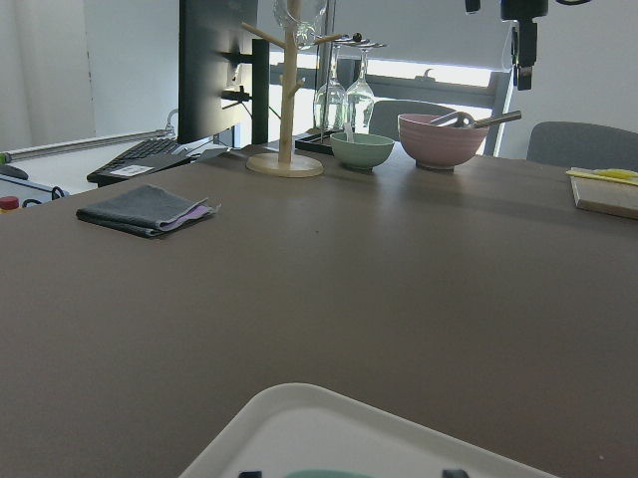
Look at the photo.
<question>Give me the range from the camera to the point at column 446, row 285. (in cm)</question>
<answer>48.4cm</answer>
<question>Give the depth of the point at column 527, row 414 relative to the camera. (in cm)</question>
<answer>31.3cm</answer>
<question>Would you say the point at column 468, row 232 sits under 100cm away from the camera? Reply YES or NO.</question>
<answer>YES</answer>
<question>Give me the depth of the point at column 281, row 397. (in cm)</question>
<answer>29.5cm</answer>
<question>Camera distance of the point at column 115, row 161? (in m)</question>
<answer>1.173m</answer>
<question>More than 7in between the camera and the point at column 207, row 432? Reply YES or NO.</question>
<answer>YES</answer>
